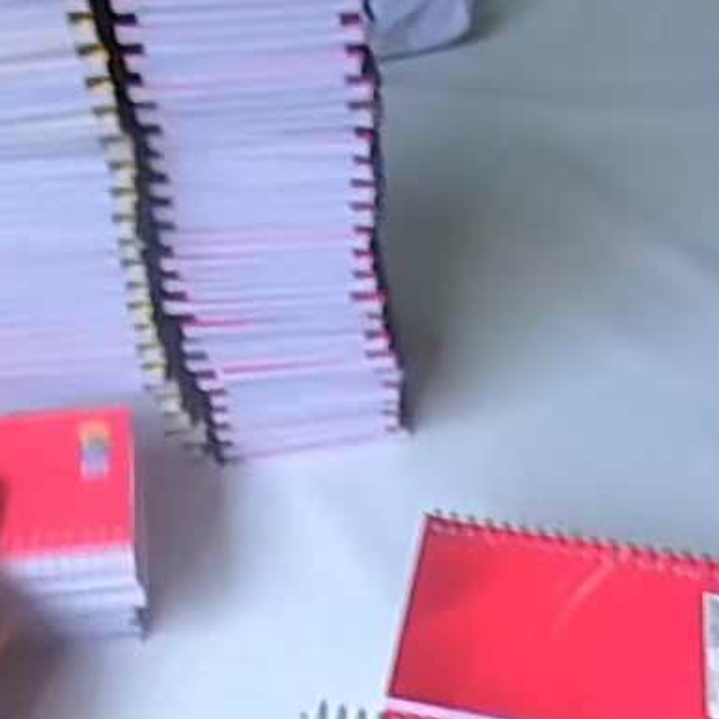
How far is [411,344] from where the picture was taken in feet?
1.990

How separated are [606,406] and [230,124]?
0.845 feet

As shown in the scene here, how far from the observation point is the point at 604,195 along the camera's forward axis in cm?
73.8

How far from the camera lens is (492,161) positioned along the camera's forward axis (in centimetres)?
75.5

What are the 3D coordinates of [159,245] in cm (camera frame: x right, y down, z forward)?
(-8.1, -4.6, 46.7)

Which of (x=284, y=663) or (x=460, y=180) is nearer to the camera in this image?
(x=284, y=663)

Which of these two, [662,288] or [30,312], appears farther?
[662,288]

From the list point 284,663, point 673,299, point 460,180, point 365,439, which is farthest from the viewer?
point 460,180

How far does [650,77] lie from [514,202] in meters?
0.255

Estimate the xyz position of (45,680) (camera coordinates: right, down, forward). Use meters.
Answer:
(-0.126, 0.129, 0.456)

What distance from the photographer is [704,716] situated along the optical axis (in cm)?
36.1

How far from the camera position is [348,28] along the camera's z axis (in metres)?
0.420

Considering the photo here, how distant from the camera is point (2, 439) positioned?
18.64 inches

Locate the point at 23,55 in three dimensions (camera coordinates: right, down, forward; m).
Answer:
(-0.117, -0.106, 0.396)

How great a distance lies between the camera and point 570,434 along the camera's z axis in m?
0.581

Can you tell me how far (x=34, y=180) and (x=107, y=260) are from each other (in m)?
0.044

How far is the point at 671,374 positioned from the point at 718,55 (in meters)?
0.428

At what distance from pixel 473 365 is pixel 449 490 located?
88 mm

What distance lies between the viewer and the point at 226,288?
0.489 m

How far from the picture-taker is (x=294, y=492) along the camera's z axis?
0.538 metres

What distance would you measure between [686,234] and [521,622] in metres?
0.381

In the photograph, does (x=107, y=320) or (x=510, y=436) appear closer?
(x=107, y=320)

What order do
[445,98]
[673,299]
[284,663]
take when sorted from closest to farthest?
1. [284,663]
2. [673,299]
3. [445,98]
